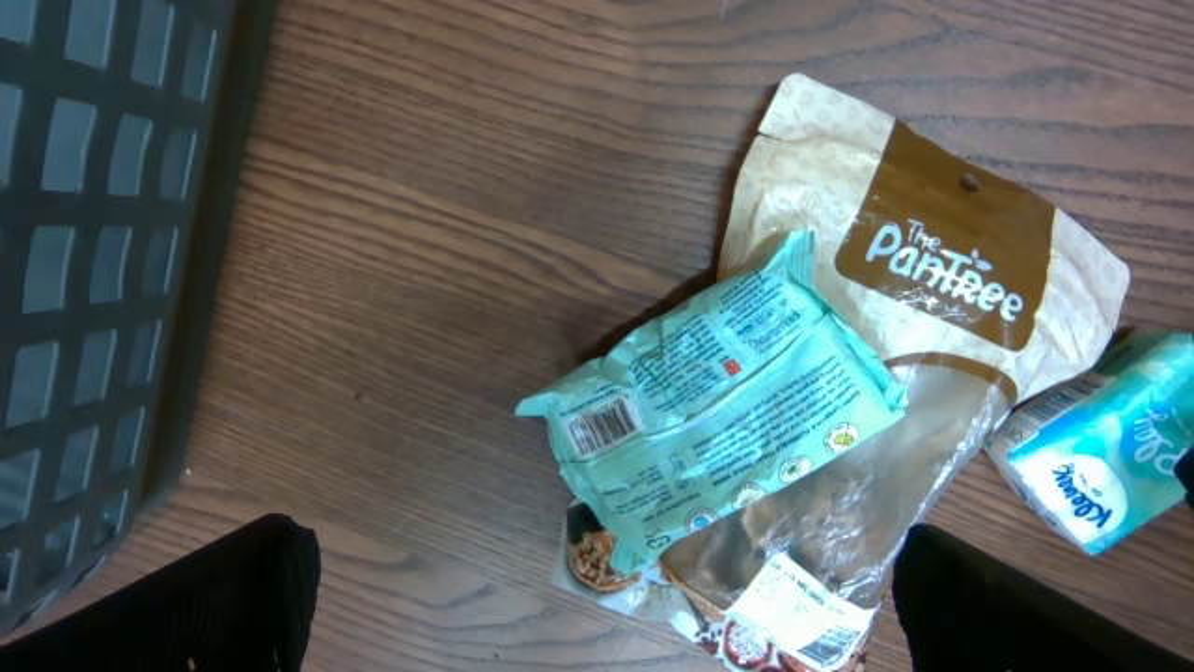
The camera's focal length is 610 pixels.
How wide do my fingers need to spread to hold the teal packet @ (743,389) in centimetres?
My estimate is 7.2 cm.
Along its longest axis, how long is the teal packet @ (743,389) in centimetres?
Maybe 11.5 cm.
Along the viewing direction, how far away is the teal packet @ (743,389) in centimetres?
Estimated at 21.4 cm.
